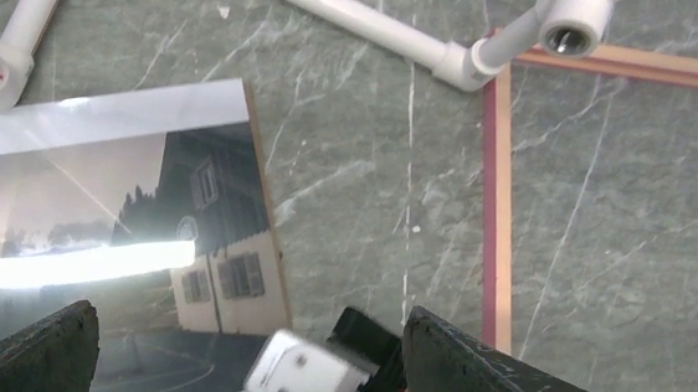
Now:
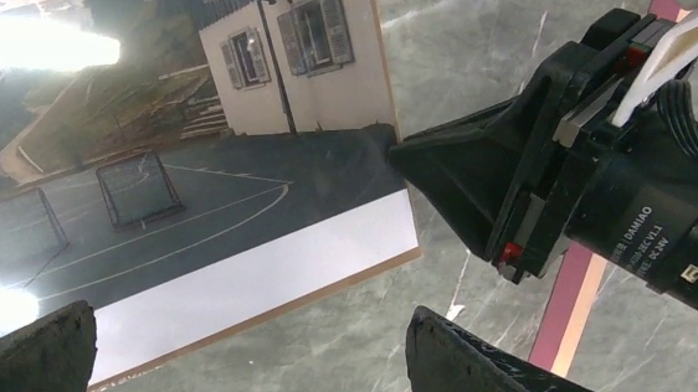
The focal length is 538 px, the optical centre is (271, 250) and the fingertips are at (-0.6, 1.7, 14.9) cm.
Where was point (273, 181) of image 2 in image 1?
[203, 362]
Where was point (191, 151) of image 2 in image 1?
[154, 336]
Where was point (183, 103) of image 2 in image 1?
[154, 307]
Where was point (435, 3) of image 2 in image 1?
[320, 263]
